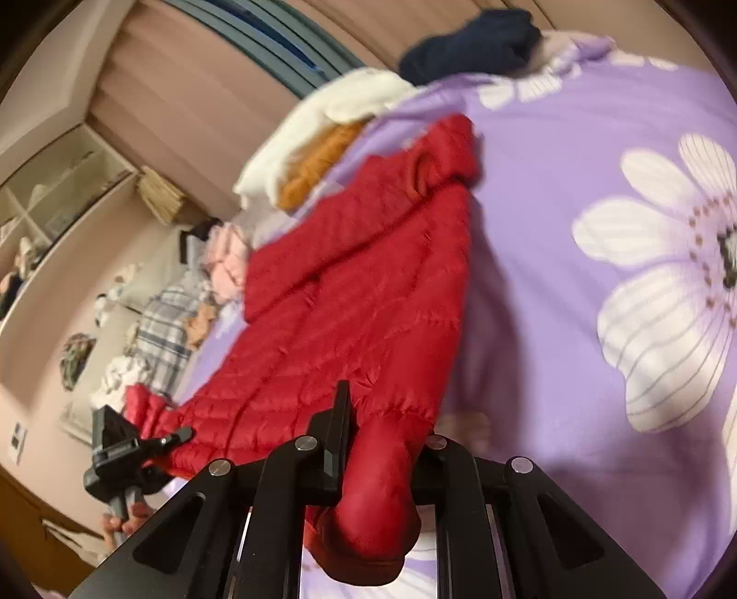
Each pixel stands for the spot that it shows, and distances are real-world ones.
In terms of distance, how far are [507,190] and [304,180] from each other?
459 mm

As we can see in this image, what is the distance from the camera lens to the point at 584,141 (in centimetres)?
14.0

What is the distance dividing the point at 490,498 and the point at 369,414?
0.047 m

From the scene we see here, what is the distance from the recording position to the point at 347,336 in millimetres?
183

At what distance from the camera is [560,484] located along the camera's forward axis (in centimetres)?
7.2

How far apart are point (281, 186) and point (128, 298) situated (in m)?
1.038

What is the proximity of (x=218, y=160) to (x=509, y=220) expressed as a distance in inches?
55.09

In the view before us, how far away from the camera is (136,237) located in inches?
44.22

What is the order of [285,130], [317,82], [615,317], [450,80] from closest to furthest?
[615,317] < [450,80] < [285,130] < [317,82]

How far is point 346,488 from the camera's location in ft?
0.217

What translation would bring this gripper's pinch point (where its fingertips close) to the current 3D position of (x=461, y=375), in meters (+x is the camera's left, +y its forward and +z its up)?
(-0.043, 0.001, 0.009)

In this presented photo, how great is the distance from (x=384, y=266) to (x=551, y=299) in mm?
121

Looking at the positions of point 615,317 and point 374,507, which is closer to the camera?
point 374,507

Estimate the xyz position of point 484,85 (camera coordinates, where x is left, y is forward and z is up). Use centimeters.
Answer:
(-17.7, 30.2, 35.6)

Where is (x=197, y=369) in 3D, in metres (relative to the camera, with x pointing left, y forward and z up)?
(0.425, 0.612, -0.126)

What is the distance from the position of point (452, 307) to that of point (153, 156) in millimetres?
1704

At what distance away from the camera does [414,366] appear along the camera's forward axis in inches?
3.91

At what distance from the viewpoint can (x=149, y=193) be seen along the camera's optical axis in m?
1.109

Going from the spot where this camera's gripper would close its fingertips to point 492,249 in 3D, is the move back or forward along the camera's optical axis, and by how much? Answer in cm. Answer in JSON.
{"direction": "forward", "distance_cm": 3.4}

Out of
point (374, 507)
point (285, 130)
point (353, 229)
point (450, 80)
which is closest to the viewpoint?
point (374, 507)

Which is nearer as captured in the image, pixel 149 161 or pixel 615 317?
pixel 615 317

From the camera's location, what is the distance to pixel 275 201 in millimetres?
557

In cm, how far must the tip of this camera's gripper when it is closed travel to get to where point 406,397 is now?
4.2

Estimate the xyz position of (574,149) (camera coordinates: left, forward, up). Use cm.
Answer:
(-15.5, 14.6, 12.7)

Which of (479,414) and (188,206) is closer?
(479,414)

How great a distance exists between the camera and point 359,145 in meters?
0.453

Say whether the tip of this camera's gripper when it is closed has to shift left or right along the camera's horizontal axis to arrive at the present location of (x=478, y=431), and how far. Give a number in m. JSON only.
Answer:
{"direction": "right", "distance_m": 0.045}
